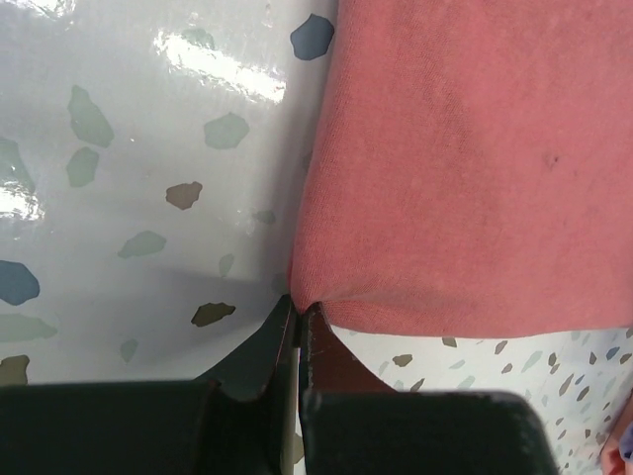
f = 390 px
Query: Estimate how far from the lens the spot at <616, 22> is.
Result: 17.1 centimeters
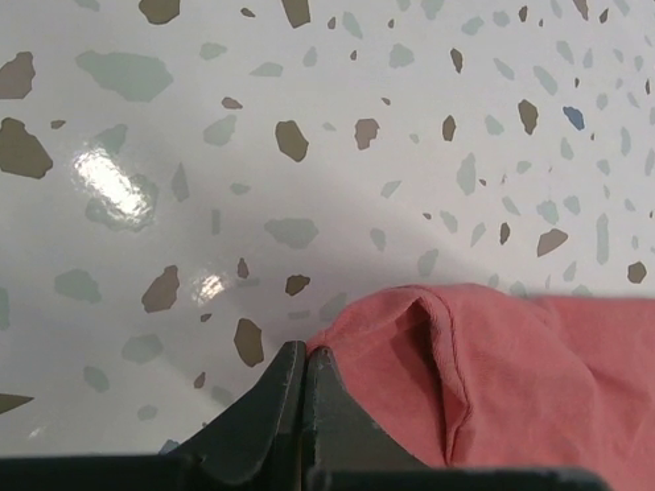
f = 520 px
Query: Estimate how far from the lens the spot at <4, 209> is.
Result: 18.6 centimeters
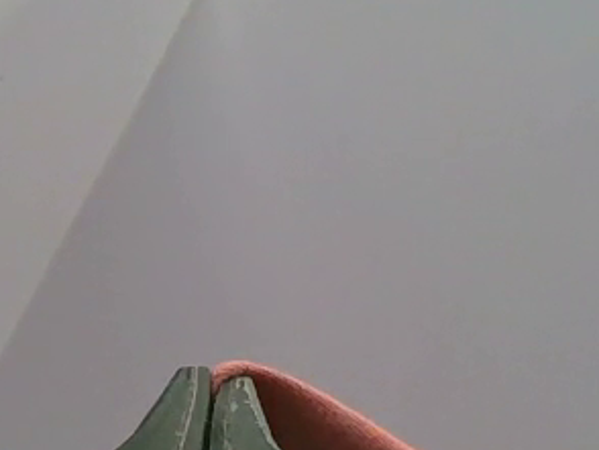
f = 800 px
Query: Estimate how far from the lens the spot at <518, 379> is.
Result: 84.5 centimeters
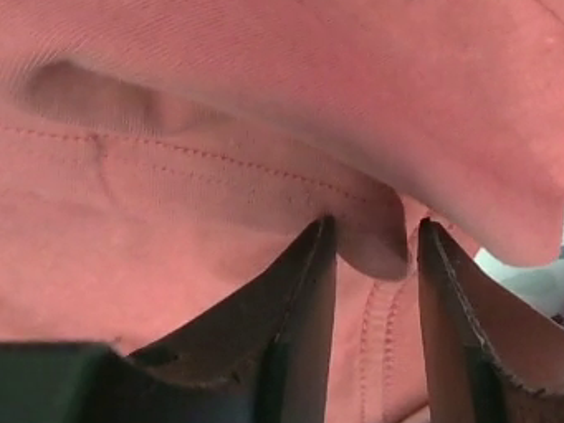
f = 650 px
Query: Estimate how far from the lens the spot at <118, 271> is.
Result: 18.0 centimeters
